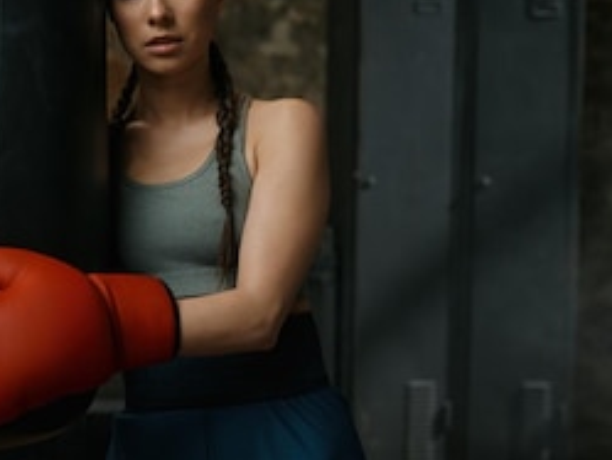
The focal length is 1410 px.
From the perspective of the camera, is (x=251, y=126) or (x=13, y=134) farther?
(x=251, y=126)

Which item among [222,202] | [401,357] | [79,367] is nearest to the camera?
[79,367]

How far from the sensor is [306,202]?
1.49 m

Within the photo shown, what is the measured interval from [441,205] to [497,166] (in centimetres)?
19

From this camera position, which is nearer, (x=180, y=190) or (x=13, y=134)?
(x=13, y=134)

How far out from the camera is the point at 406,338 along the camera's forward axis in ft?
13.0

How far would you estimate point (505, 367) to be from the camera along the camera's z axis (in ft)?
13.2

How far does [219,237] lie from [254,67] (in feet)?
8.89

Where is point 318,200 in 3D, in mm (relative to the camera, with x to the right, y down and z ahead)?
(13, -32, 1514)

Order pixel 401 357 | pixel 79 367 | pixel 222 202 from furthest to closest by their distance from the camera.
pixel 401 357 > pixel 222 202 > pixel 79 367

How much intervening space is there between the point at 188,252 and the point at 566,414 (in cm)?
269

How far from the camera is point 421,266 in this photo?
394cm

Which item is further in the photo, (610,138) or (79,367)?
(610,138)

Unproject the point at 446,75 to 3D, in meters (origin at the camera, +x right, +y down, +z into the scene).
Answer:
(0.38, -0.43, 3.92)

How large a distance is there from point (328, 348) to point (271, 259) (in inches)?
97.8

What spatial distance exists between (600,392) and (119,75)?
5.77ft

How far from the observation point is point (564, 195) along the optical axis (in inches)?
157

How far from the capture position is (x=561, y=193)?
3.99m

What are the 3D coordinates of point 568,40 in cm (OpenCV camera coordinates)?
(72, -52, 395)

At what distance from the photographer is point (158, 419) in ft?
5.19

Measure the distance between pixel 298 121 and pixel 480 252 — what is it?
2482 mm

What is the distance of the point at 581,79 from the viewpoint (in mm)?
4013

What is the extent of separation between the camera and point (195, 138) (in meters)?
1.59
